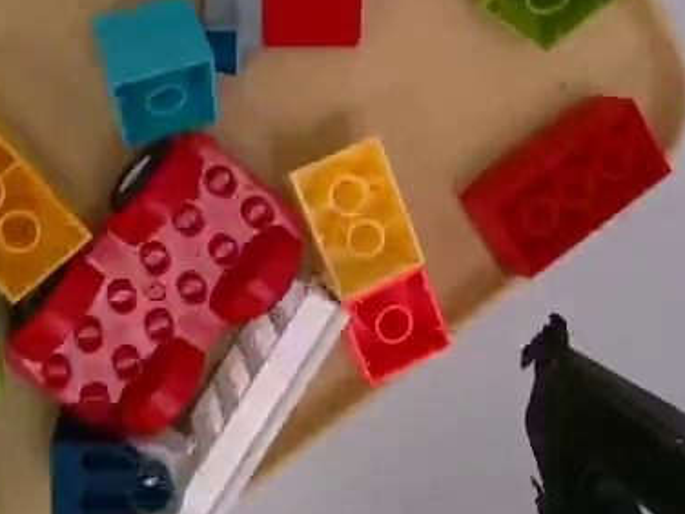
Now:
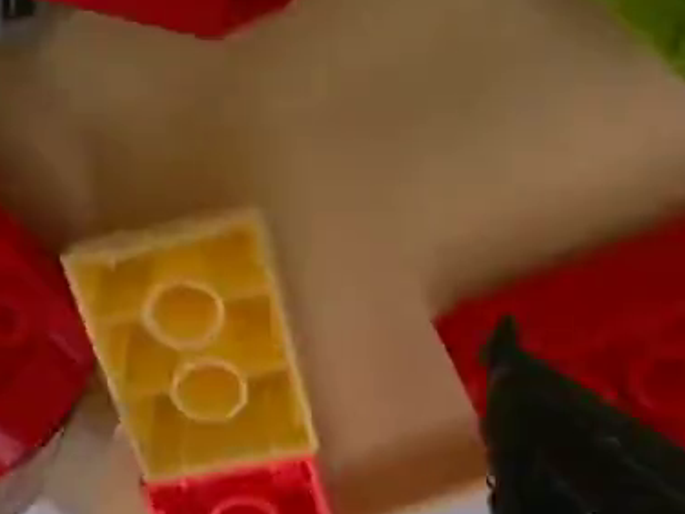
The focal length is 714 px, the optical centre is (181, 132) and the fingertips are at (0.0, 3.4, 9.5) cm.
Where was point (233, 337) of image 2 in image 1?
[373, 206]
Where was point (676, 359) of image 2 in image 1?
[576, 177]
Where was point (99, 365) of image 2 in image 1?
[312, 233]
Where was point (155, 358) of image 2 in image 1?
[337, 224]
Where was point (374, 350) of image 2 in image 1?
[430, 227]
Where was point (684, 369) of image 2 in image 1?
[581, 181]
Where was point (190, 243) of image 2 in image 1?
[347, 155]
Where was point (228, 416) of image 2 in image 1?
[376, 252]
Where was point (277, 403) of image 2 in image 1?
[399, 242]
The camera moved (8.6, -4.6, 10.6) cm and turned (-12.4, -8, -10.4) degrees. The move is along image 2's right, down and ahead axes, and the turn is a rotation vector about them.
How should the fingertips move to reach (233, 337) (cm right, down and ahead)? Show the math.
Same point in image 1: (373, 206)
Lens distortion: small
Without the rotation = (373, 206) rotated by (12.4, 8, 10.4) degrees = (480, 96)
Shift in x = 480 - 233 = 247 px
Pixels from centre = 480 - 181 = 299 px
Depth = (focal length * move right - pixels from centre * move ahead) / shift = (714 * 8.6 - 299 * 10.6) / 247 = (6140.4 - 3169.4) / 247 = 2971 / 247 = 12.0 cm
Right of the camera = (x - centre x) * depth / focal length = (233 - 181) * 12.0 / 714 = 0.9 cm
Down from the camera = (y - centre y) * depth / focal length = (337 - 132) * 12.0 / 714 = 3.4 cm
Offset = (right, down, depth) - fingertips = (0.9, 3.4, 12.0) - (0.0, 3.4, 9.5) = (0.9, 0.0, 2.5) cm
Between the fingers? no
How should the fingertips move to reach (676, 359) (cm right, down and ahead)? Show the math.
Same point in image 1: (576, 177)
Lens distortion: small
Without the rotation = (576, 177) rotated by (12.4, 8, 10.4) degrees = (715, 107)
Shift in y = 107 - 359 = -252 px
Pixels from centre = 107 - 132 = -25 px
Depth = (focal length * move down - pixels from centre * move ahead) / shift = (714 * (-4.6) - (-25) * 10.6) / (-252) = (-3284.4 - (-265)) / (-252) = -3019.4 / (-252) = 12.0 cm
Right of the camera = (x - centre x) * depth / focal length = (676 - 181) * 12.0 / 714 = 8.3 cm
Down from the camera = (y - centre y) * depth / focal length = (359 - 132) * 12.0 / 714 = 3.8 cm
Offset = (right, down, depth) - fingertips = (8.3, 3.8, 12.0) - (0.0, 3.4, 9.5) = (8.3, 0.4, 2.5) cm
Between the fingers? no
